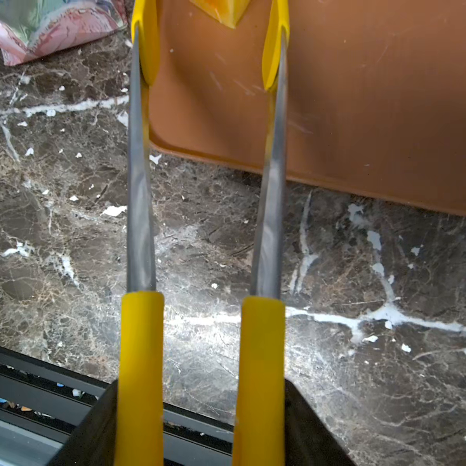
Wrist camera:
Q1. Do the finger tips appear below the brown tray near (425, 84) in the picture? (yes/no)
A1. Yes.

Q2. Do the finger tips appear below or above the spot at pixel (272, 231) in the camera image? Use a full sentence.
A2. In the camera image, the finger tips are below the spot at pixel (272, 231).

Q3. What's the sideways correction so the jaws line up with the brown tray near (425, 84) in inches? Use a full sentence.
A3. The arm's lateral step to align the jaws with the brown tray is 6.1 inches to the right.

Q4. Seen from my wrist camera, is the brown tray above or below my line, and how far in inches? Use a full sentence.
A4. Seen from the wrist camera, the brown tray sits off the gripper axis vertically, at 3.8 inches up.

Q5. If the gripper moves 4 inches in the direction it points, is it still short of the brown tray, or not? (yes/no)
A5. yes

